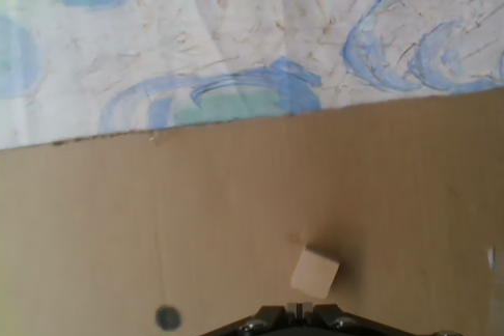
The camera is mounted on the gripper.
- Hey, how wide's the block @ (315,271)?
- Roughly 3.2 centimeters.
- Range to the block @ (315,271)?
- Roughly 36.6 centimeters.
